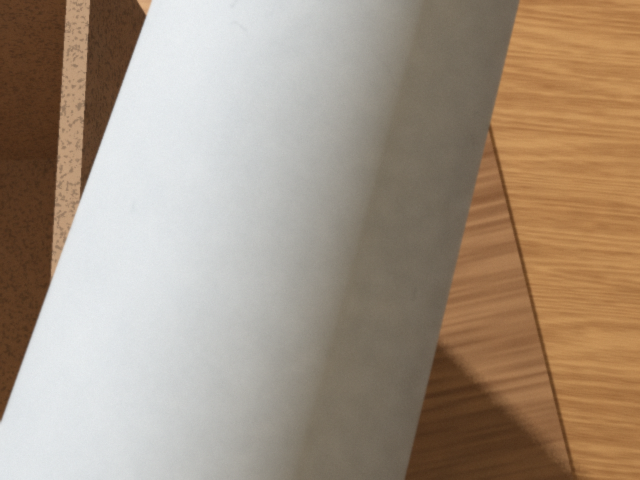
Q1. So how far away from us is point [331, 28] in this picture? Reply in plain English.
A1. The estimated depth of point [331, 28] from the camera is 23.3 centimetres.

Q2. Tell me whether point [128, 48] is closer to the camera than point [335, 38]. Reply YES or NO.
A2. NO.

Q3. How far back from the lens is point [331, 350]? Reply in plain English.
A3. The z-distance from the camera to point [331, 350] is 21.6 centimetres.

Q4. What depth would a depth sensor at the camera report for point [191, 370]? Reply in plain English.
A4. In this image, the depth of point [191, 370] is roughly 21.0 centimetres.

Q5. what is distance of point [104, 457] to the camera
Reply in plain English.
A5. The distance between the lens and point [104, 457] is 20.6 centimetres.

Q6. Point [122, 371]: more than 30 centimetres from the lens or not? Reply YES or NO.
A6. NO.

